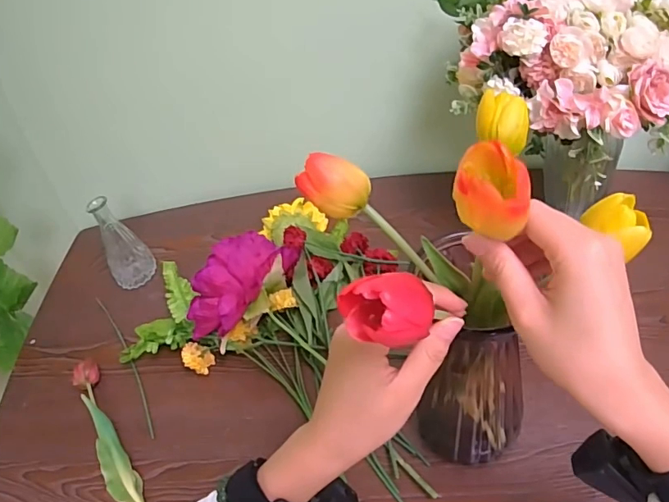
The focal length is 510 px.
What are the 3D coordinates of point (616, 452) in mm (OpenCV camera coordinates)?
(171, 116, 252)

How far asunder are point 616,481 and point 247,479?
0.23 meters

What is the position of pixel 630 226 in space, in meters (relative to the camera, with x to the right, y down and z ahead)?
(0.164, -0.021, 0.249)

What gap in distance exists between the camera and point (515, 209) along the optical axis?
20.5 cm

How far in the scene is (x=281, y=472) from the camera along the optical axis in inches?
11.18

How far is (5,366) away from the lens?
0.72 meters

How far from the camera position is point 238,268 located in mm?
539

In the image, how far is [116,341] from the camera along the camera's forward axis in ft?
2.10

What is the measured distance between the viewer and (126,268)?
2.317ft

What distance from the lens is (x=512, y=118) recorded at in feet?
1.08

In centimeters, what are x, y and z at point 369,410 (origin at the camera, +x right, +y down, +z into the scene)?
(2.0, 9.1, 27.7)

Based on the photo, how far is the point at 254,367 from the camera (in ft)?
1.87

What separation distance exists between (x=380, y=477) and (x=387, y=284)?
0.944 ft

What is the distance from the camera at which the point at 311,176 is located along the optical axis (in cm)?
30.6
